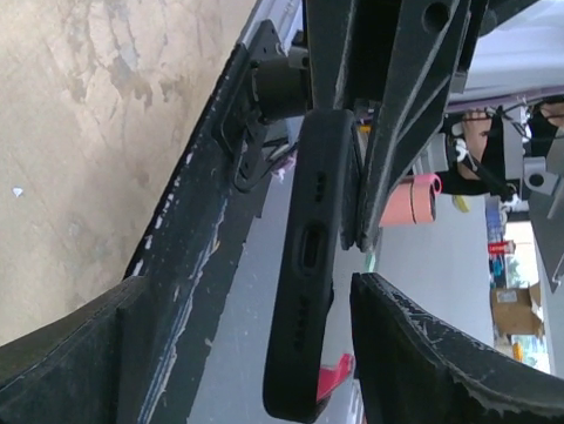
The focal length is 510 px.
Horizontal alignment with the case at <307, 264> requires moving which way, left or right? right
Need depth of the case at <307, 264> from the camera. Give it in meters. No need to be exact. Digits only. 0.12
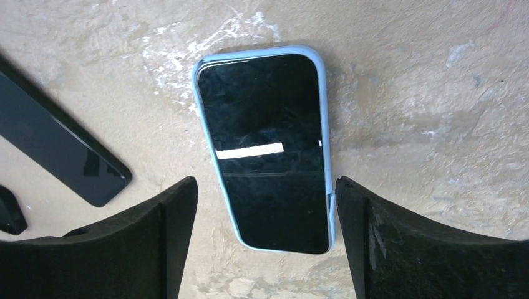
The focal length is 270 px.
Horizontal alignment with the light blue case at <324, 99> requires moving which way, left or right? right
Need depth of the bare black phone at <57, 149> from the camera. Give it in meters. No need to be exact. Digits only. 0.22
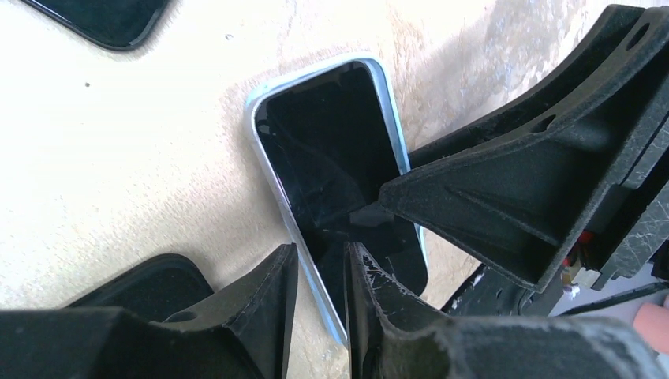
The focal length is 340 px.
Horizontal alignment with the light blue case at <250, 102> requires moving which way, left or right? left
Need depth of the light blue case at <250, 102> from the camera. Give it in meters. No need to be exact. Digits only. 0.14
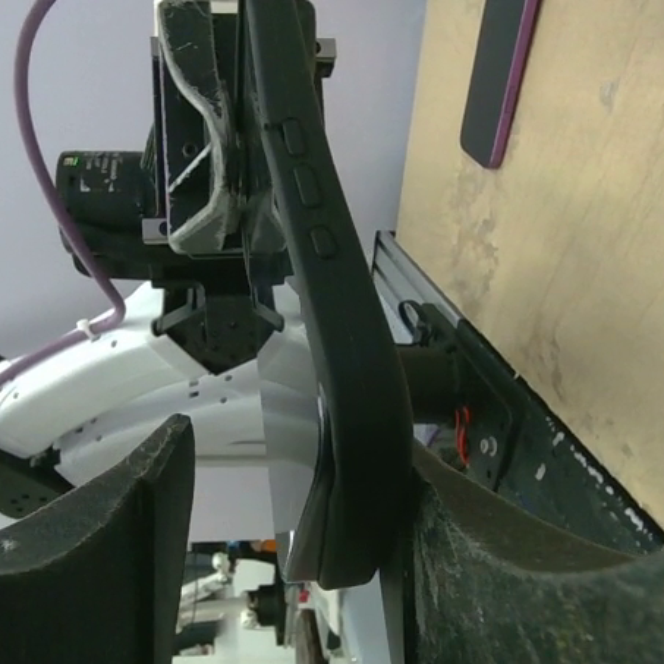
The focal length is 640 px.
Need depth of the case at <336, 293> from the camera. Give it in meters. No need to be exact. Digits only. 0.11
